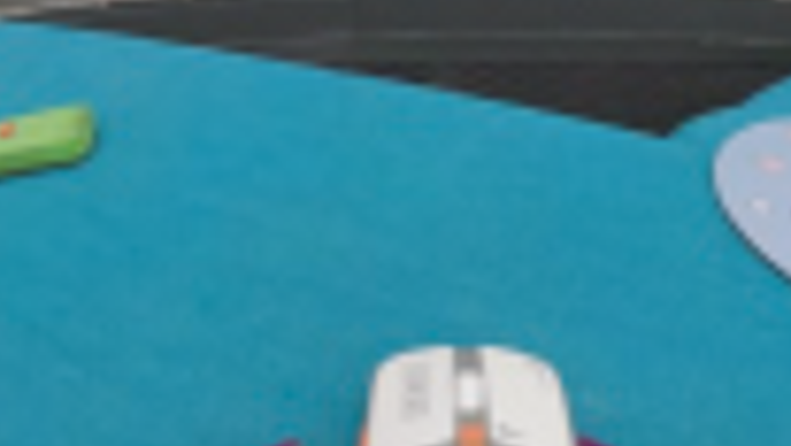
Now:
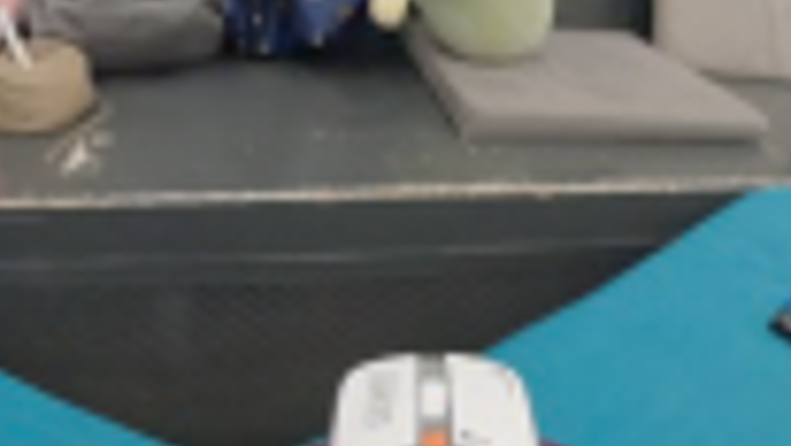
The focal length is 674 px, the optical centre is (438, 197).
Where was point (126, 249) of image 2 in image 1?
[432, 22]
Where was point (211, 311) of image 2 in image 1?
[502, 84]
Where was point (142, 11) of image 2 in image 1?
out of view
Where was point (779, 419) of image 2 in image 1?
out of view
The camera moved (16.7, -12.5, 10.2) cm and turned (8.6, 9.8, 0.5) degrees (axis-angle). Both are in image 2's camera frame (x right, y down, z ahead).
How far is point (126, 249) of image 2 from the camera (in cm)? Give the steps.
Same point in image 1: (432, 22)
Lens distortion: too large to triangulate
Depth ~ 58.0 cm
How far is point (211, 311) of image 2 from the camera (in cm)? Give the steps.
Same point in image 1: (502, 84)
Lens distortion: too large to triangulate
Depth ~ 62.9 cm
